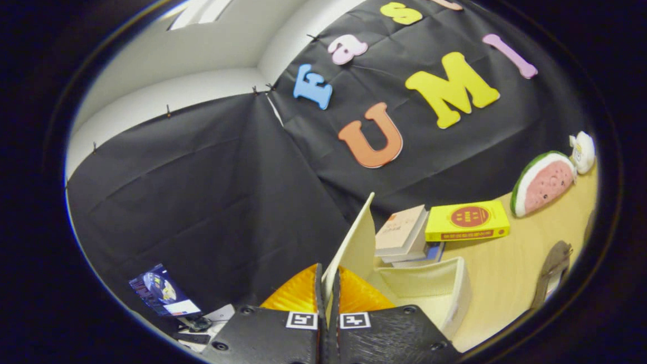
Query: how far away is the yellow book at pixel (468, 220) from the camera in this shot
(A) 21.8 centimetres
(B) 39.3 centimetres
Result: B
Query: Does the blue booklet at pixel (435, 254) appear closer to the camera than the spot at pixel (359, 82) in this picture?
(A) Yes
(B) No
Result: A
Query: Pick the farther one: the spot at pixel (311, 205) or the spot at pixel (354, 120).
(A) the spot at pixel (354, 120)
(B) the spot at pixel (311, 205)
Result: B
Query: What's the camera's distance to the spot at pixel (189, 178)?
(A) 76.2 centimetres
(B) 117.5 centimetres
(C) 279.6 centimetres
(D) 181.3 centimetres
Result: A
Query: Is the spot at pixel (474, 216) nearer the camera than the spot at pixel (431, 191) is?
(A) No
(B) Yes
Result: B
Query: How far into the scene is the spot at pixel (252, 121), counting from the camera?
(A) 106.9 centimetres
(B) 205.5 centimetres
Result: A
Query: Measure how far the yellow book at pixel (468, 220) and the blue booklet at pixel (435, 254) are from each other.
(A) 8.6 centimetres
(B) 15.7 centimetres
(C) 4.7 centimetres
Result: B
